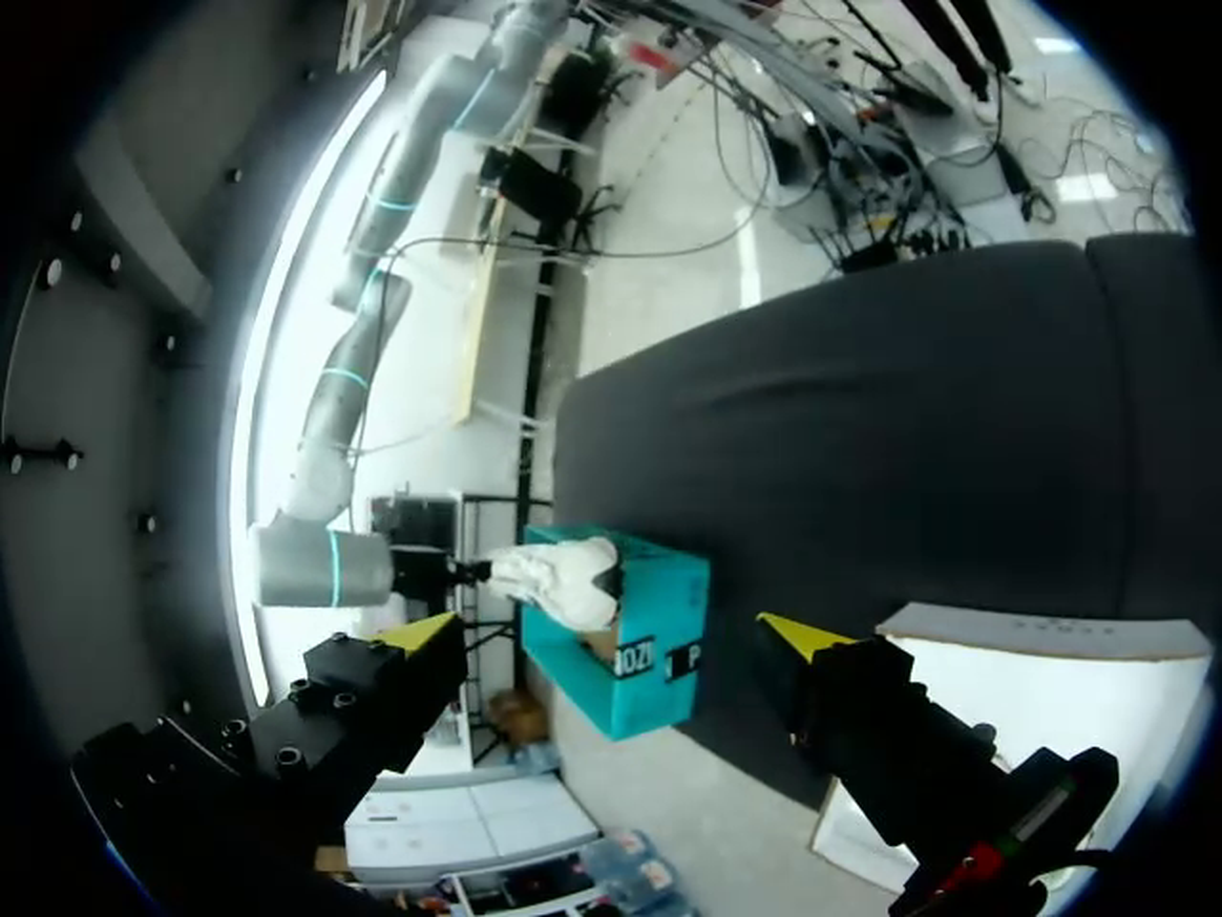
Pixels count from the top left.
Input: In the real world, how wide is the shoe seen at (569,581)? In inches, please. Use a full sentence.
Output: In reality, the shoe seen at (569,581) is 3.5 in wide.
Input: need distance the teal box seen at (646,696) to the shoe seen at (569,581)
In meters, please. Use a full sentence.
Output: A straight line from the teal box seen at (646,696) to the shoe seen at (569,581) would be 0.274 m long.
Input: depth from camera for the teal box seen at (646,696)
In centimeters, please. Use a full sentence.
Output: In this image, the depth of the teal box seen at (646,696) is roughly 53.0 cm.
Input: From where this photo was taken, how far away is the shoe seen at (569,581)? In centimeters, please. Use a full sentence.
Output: The shoe seen at (569,581) lies at roughly 40.0 cm from the camera.
